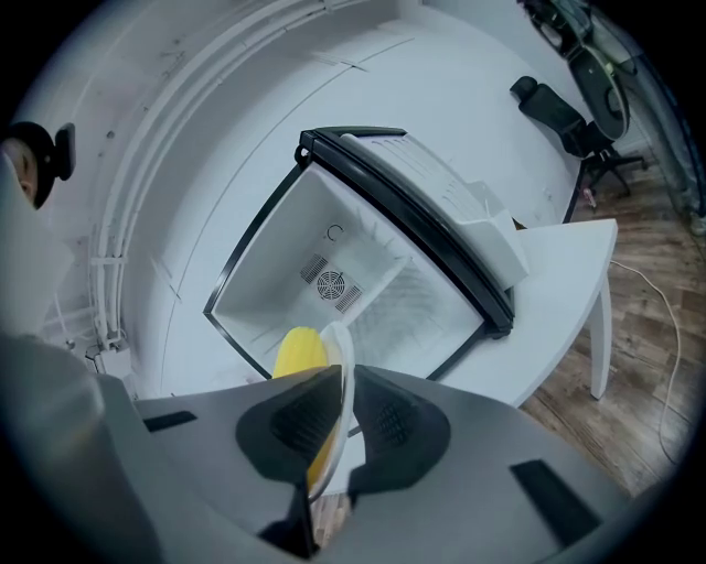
Please give distance of the point at (273,234) from the point at (473,256).
[A] 54.4 centimeters
[B] 84.1 centimeters
[C] 35.2 centimeters
Answer:
C
Which is closer to where the photo was taken from, the point at (473,256) or the point at (439,159)?
[A] the point at (439,159)
[B] the point at (473,256)
Answer:
B
What's the distance to the point at (361,187) from the camera position?
[A] 37.8 centimeters
[B] 15.4 centimeters
[C] 24.1 centimeters
Answer:
C
Would you say the point at (373,299) sits under 60 centimeters away from the camera?
[A] Yes
[B] No
Answer:
A
